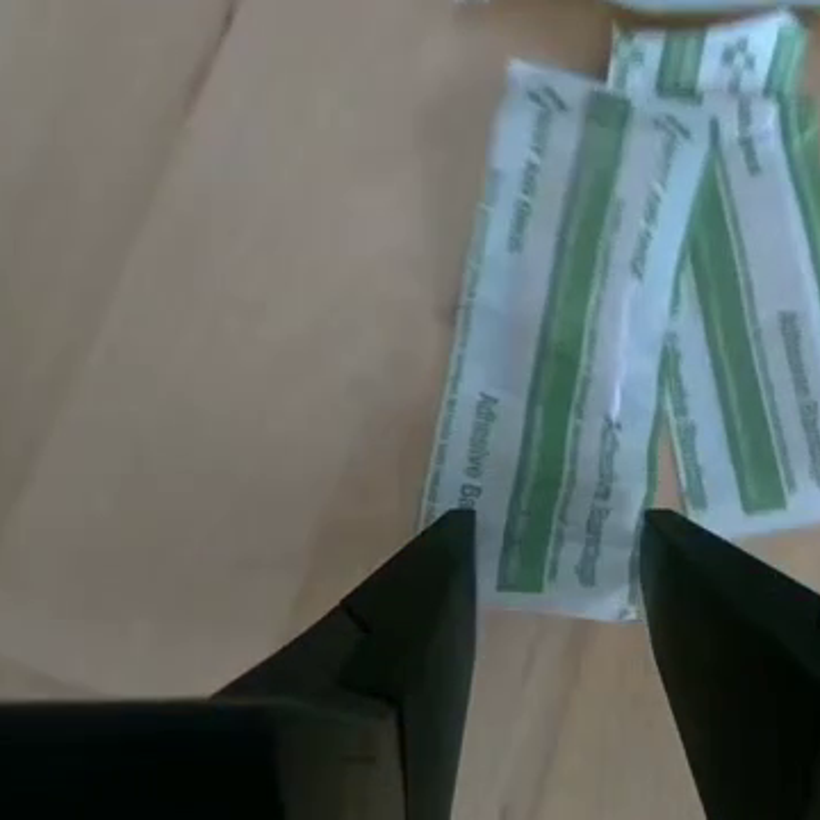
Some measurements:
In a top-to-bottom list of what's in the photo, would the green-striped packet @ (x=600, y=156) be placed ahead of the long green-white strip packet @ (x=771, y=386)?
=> Yes
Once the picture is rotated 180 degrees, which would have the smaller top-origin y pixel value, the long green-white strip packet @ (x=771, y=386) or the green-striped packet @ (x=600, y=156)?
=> The long green-white strip packet
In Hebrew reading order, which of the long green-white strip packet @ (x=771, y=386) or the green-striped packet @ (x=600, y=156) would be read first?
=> The long green-white strip packet
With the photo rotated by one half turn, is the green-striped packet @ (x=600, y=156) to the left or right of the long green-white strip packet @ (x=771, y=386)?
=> Right
